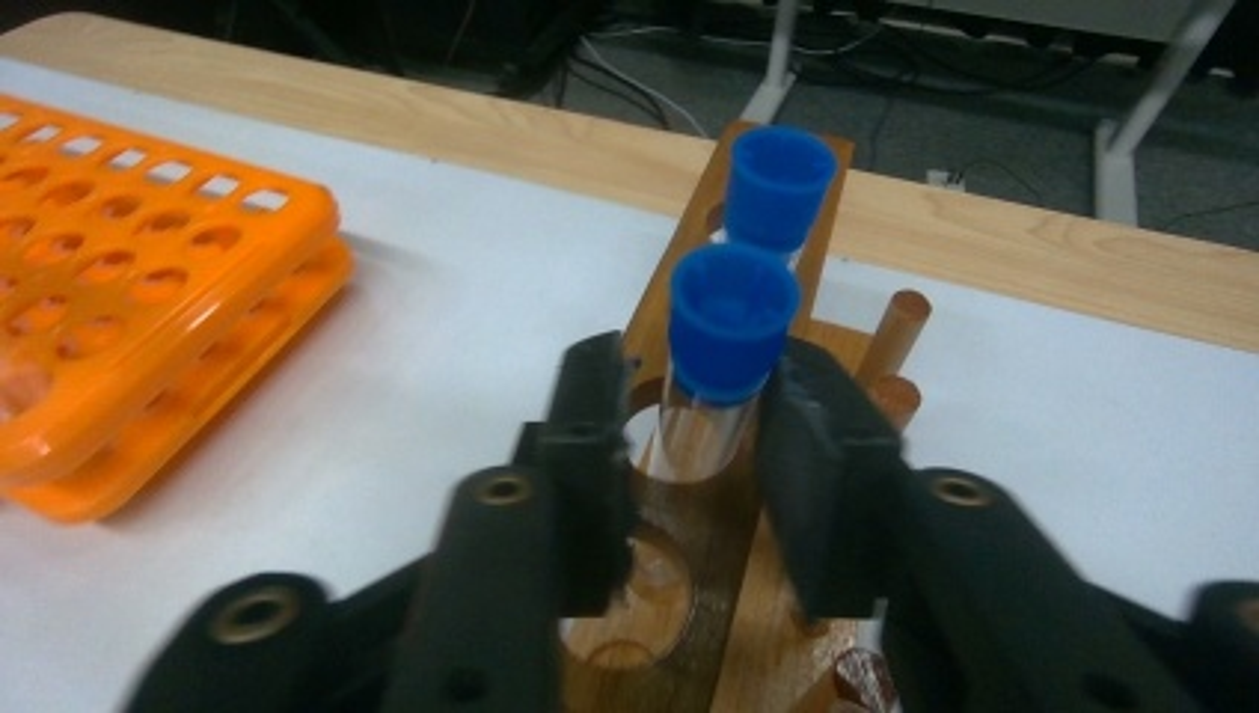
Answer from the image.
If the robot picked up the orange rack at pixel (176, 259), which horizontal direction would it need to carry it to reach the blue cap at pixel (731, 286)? right
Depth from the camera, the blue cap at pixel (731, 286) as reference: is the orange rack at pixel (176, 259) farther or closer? farther
